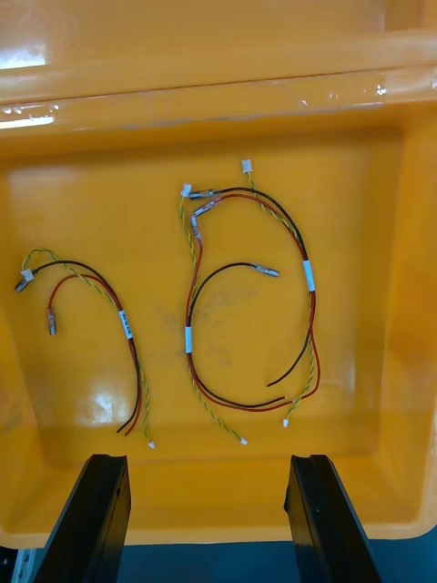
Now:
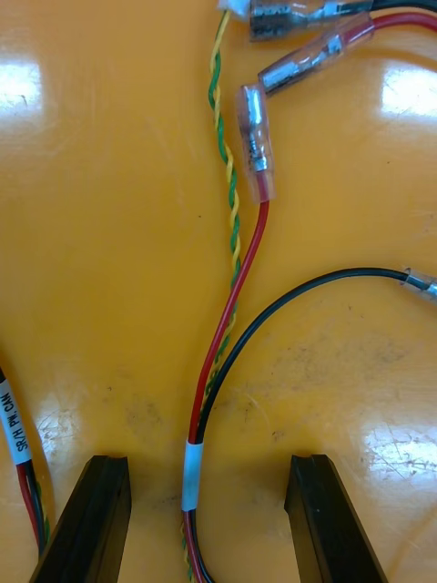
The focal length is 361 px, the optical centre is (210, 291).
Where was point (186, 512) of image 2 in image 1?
[188, 353]
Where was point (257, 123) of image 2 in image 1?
[195, 225]
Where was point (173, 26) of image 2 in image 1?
[167, 198]
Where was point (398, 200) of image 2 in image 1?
[244, 241]
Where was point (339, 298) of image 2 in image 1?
[230, 273]
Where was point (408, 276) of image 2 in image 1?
[251, 265]
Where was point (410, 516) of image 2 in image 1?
[271, 352]
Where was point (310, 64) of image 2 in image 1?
[207, 208]
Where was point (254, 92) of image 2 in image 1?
[193, 217]
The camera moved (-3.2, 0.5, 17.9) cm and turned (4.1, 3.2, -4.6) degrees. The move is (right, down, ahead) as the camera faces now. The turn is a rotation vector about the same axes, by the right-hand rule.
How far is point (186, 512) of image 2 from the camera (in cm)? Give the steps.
Same point in image 1: (188, 353)
Lens distortion: small
Corrected for the turn = (188, 353) rotated by (-4.1, -3.2, 4.6) degrees = (161, 378)
Shift in y = 378 - 512 = -134 px
Pixels from centre = 378 - 291 = 87 px
Depth = (focal length · move down - pixels from centre · move ahead) / shift = (361 · 0.5 - 87 · 17.9) / (-134) = (180.5 - 1557.3) / (-134) = -1376.8 / (-134) = 10.3 cm
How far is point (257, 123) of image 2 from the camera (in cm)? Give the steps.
Same point in image 1: (195, 225)
Lens distortion: small
Corrected for the turn = (195, 225) rotated by (-4.1, -3.2, 4.6) degrees = (179, 249)
Shift in y = 249 - 123 = 126 px
Pixels from centre = 249 - 291 = -42 px
Depth = (focal length · move down - pixels from centre · move ahead) / shift = (361 · 0.5 - (-42) · 17.9) / 126 = (180.5 - (-751.8)) / 126 = 932.3 / 126 = 7.4 cm
